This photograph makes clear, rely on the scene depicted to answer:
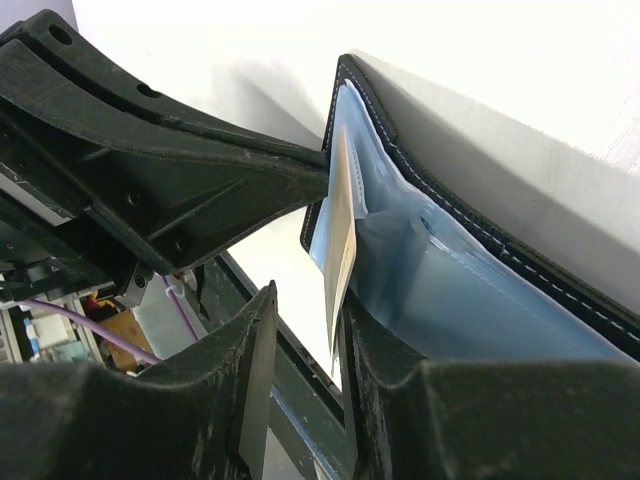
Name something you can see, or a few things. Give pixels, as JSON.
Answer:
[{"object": "card", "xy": [342, 230]}]

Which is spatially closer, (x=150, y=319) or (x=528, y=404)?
(x=528, y=404)

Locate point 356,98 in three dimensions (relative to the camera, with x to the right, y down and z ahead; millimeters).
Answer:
(12, -50, 137)

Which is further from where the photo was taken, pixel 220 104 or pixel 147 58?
pixel 147 58

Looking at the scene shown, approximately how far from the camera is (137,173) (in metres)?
0.15

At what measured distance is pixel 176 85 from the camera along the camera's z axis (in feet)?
0.96

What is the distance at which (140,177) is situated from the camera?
0.512ft

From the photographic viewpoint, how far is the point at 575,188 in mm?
103

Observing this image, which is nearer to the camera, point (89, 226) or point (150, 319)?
point (89, 226)

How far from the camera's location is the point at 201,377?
0.07 metres

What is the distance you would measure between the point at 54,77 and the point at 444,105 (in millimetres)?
130

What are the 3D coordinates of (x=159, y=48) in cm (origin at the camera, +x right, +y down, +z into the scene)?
(-12.4, -14.7, 29.5)

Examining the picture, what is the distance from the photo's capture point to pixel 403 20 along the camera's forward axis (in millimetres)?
127

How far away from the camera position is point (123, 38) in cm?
35.6

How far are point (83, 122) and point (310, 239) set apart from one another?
0.370 ft

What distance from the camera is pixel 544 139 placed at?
4.12 inches

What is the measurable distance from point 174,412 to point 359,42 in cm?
13.8

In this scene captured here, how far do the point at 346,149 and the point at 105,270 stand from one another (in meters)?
0.11
